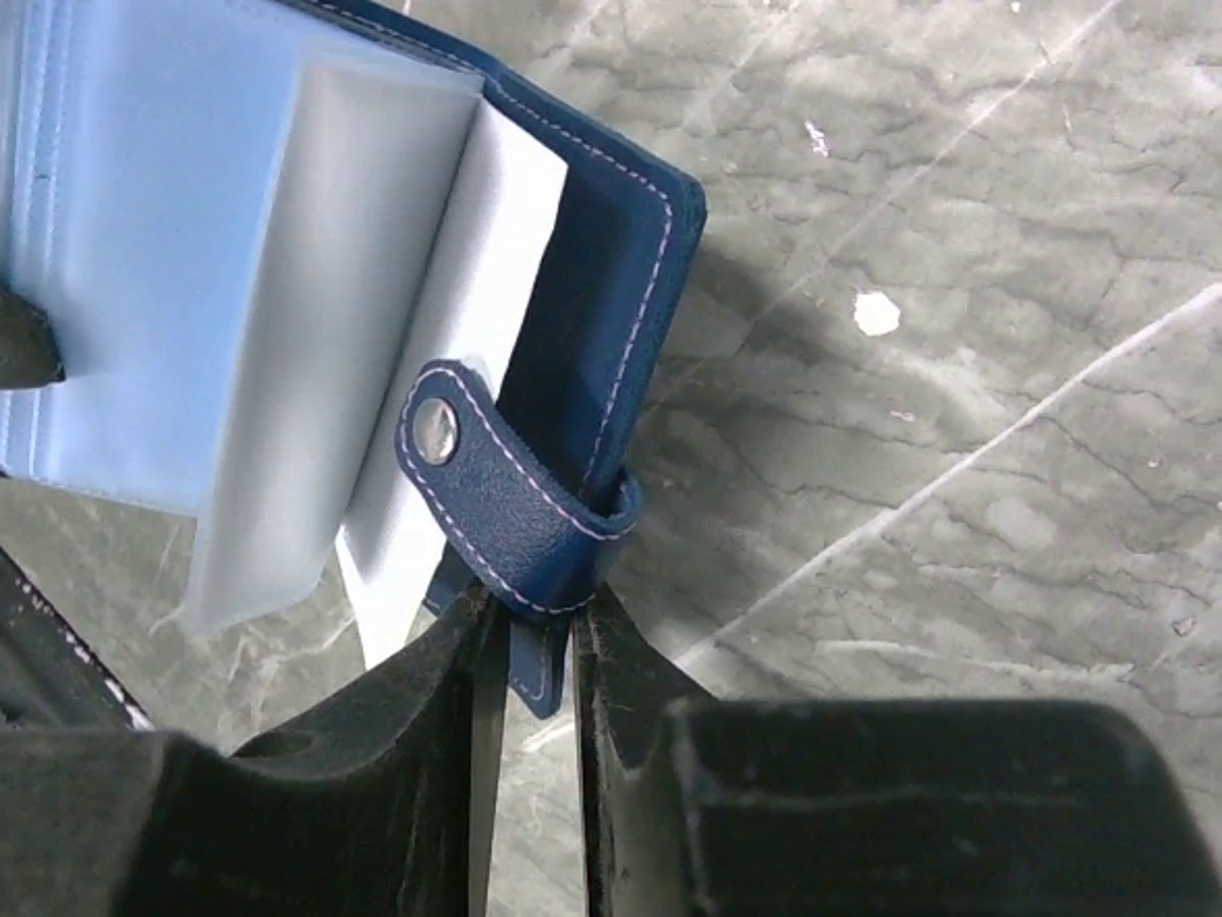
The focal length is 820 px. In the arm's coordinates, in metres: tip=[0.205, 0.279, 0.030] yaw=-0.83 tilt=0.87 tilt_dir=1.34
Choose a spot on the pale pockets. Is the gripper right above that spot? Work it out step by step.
Pale pockets: at (206, 270)
Going straight down, the gripper lands at: (615, 558)
Offset right in the image ~ -0.038 m
Offset up in the image ~ 0.055 m
Image right, in the arm's axes = (cos(yaw), sin(yaw)) = (cos(-0.83), sin(-0.83)) = (0.675, -0.738)
Image up, in the arm's axes = (-sin(yaw), cos(yaw)) = (0.738, 0.675)
Move = offset right * image right + offset up * image up = -0.038 * (0.675, -0.738) + 0.055 * (0.738, 0.675) = (0.015, 0.065) m
Target = tip + move = (0.205, 0.279) + (0.015, 0.065) = (0.220, 0.344) m
Distance to move = sqrt(0.015**2 + 0.065**2) = 0.067 m
Lined up (within 0.02 m)? 0.067 >= 0.02, so no
